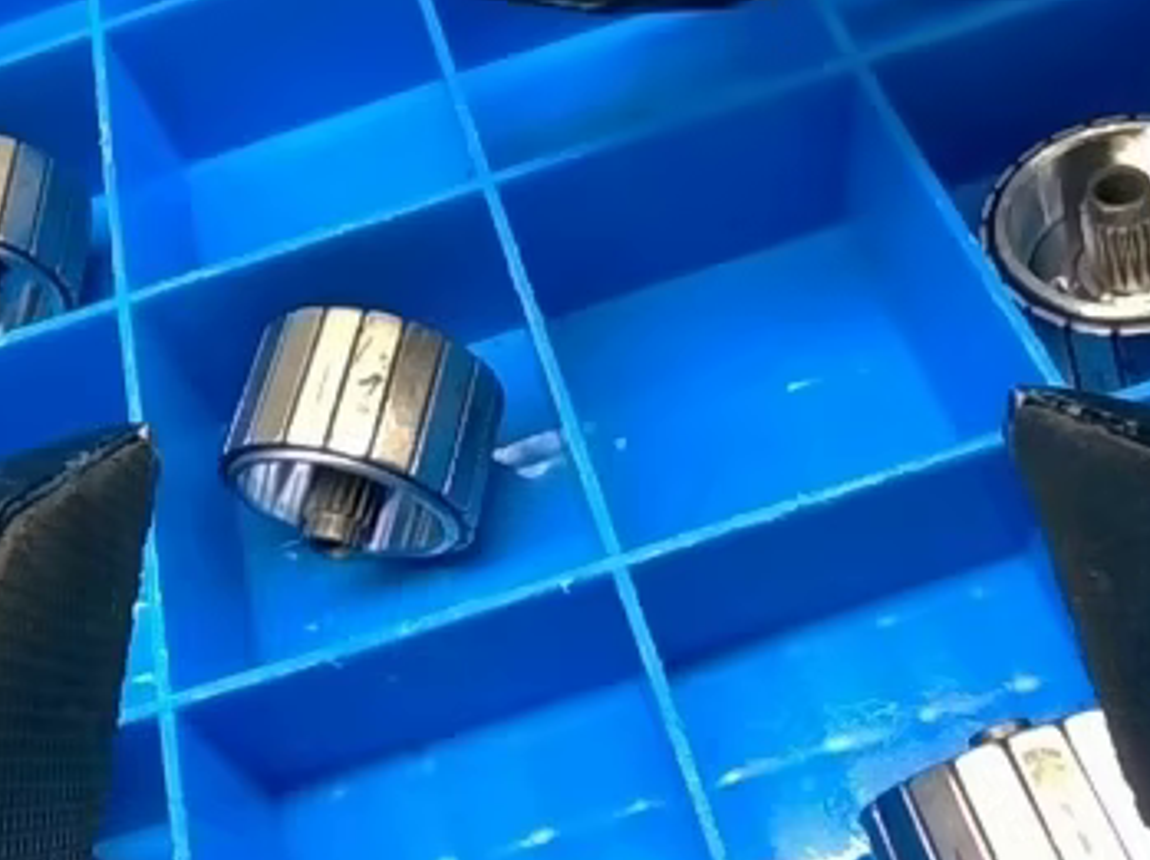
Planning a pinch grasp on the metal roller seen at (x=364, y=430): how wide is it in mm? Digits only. 32
